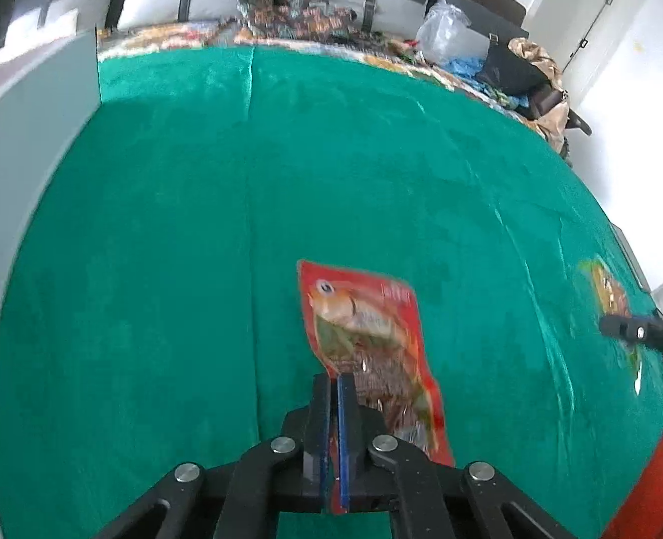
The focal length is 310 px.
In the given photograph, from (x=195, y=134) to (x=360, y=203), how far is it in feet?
0.51

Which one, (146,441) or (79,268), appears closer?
(146,441)

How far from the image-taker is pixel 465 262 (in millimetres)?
223

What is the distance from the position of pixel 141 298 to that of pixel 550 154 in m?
0.78

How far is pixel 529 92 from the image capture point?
3.311 feet

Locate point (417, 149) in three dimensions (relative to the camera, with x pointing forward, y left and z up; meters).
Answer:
(0.308, -0.091, 0.131)

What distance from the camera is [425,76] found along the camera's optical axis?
2.696 ft

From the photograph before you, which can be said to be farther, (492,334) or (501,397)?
(492,334)

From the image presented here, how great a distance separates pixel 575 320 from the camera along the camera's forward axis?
0.23 metres

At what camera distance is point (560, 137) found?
979 millimetres

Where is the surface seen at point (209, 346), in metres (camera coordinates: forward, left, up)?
(0.139, 0.059, -0.036)

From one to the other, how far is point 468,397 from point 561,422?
9.9 centimetres

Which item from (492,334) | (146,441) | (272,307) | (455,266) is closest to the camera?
(146,441)

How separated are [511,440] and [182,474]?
18.3 cm

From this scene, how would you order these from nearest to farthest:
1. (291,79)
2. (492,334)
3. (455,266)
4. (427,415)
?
(427,415) → (492,334) → (455,266) → (291,79)

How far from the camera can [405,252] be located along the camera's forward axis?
0.687 feet

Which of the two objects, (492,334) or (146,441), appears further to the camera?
(492,334)

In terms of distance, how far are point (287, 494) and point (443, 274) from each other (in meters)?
0.18

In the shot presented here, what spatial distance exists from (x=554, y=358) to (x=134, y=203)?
334mm

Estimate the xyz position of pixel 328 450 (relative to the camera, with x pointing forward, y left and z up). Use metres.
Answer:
(0.074, 0.001, -0.049)

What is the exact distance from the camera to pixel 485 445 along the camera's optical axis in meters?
0.14

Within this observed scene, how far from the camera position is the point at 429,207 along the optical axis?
25.0 centimetres

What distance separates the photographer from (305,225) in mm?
199
